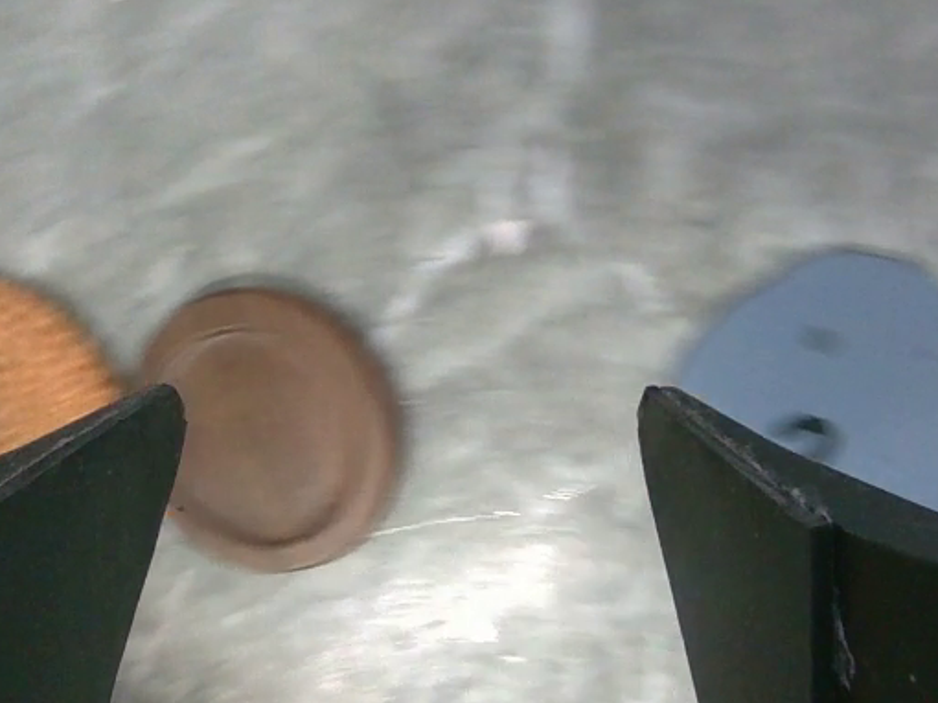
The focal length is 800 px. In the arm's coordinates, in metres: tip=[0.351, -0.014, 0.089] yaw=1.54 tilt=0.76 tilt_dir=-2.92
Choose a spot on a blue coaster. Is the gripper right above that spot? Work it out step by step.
Blue coaster: pixel (845, 361)
Going straight down, the gripper lands at: (488, 326)
Gap right in the picture ~ 0.095 m
Gap up in the picture ~ -0.005 m
Picture right, in the arm's axes = (cos(yaw), sin(yaw)) = (cos(1.54), sin(1.54)) = (0.031, 1.000)
Picture up, in the arm's axes = (-sin(yaw), cos(yaw)) = (-1.000, 0.031)
Move = gap right * picture right + gap up * picture up = 0.095 * (0.031, 1.000) + (-0.005) * (-1.000, 0.031) = (0.008, 0.095) m
New position = tip + move = (0.351, -0.014) + (0.008, 0.095) = (0.359, 0.081) m
Distance to move = sqrt(0.008**2 + 0.095**2) = 0.095 m
Lined up (within 0.02 m)? 0.095 >= 0.02, so no
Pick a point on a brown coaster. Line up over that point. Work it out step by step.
Brown coaster: pixel (276, 374)
Going straight down, the gripper lands at: (488, 326)
Gap right in the picture ~ -0.064 m
Gap up in the picture ~ -0.016 m
Picture right, in the arm's axes = (cos(yaw), sin(yaw)) = (cos(1.54), sin(1.54)) = (0.031, 1.000)
Picture up, in the arm's axes = (-sin(yaw), cos(yaw)) = (-1.000, 0.031)
Move = gap right * picture right + gap up * picture up = -0.064 * (0.031, 1.000) + (-0.016) * (-1.000, 0.031) = (0.014, -0.064) m
New position = tip + move = (0.351, -0.014) + (0.014, -0.064) = (0.365, -0.078) m
Distance to move = sqrt(0.014**2 + (-0.064)**2) = 0.066 m
Lined up before the move (within 0.02 m)? 0.066 >= 0.02, so no
